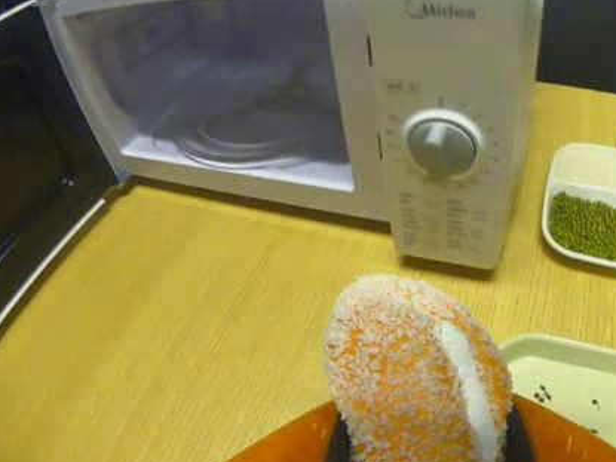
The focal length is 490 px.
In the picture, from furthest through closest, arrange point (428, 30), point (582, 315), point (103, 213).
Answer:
1. point (103, 213)
2. point (582, 315)
3. point (428, 30)

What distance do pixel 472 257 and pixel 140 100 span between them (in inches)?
15.37

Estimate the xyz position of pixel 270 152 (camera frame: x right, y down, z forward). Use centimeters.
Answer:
(-3.4, -7.7, 41.1)

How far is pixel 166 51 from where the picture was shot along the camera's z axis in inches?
20.12

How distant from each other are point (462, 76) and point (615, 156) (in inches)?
10.98

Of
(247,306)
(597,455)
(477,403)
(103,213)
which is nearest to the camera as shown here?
(597,455)

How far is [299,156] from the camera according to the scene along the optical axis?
408 mm

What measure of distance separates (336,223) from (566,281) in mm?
201

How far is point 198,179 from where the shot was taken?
443 mm

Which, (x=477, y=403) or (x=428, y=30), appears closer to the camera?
(x=477, y=403)

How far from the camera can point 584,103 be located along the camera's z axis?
1.534 feet

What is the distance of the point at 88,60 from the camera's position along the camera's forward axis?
0.399m

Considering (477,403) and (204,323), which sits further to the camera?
(204,323)

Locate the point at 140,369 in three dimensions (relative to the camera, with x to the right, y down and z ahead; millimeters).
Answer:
(-138, 121, 344)

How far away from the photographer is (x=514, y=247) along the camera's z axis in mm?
359

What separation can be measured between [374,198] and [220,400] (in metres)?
0.205

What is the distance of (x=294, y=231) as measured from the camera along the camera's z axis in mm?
415

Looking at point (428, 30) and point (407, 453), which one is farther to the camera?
point (428, 30)

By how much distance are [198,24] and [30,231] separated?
340 millimetres

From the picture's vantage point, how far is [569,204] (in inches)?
14.30

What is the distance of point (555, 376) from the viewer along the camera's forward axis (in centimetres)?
27.1

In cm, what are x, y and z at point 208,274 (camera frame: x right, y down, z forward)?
(-8.6, 4.2, 39.9)

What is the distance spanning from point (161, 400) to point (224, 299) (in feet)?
0.351
